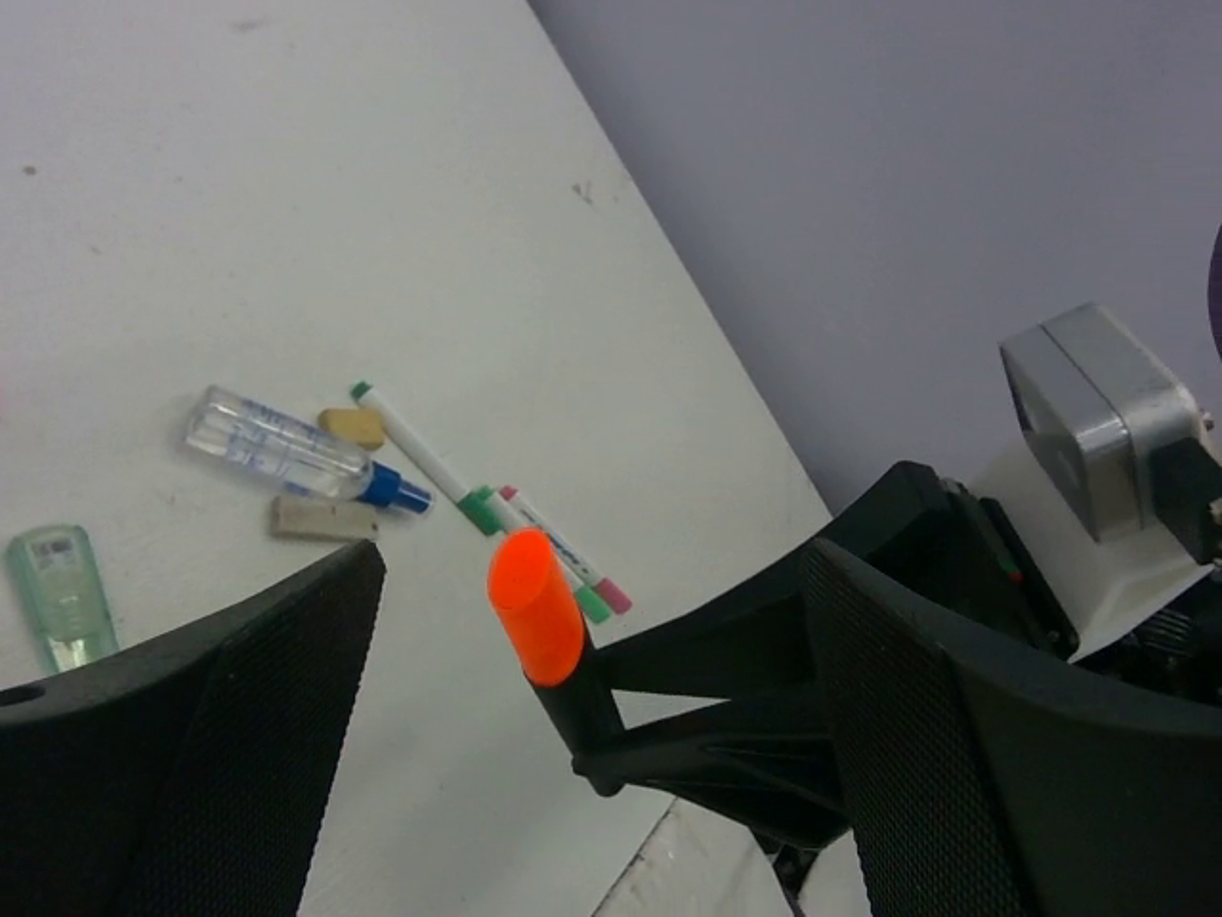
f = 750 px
<question>Report the longest visible dimension of the orange cap near column 531, row 600. A rough figure will do. Use a full sentence.</question>
<answer>Measured along its longest side, the orange cap near column 531, row 600 is about 0.04 m.</answer>
<question>Give me the width of the orange cap near column 531, row 600, please. A rough figure will do. Use a full sentence.</question>
<answer>To grasp the orange cap near column 531, row 600, the gripper must open about 0.02 m.</answer>
<question>If I'm looking through this camera, how far away is the orange cap near column 531, row 600? A rough figure will do. Use a full sentence.</question>
<answer>The distance from the camera to the orange cap near column 531, row 600 comes out to 0.17 m.</answer>
<question>i need the depth for the pink marker near column 583, row 568
A rough figure will do. Use a full sentence.</question>
<answer>The picture puts the pink marker near column 583, row 568 at a depth of 0.51 m.</answer>
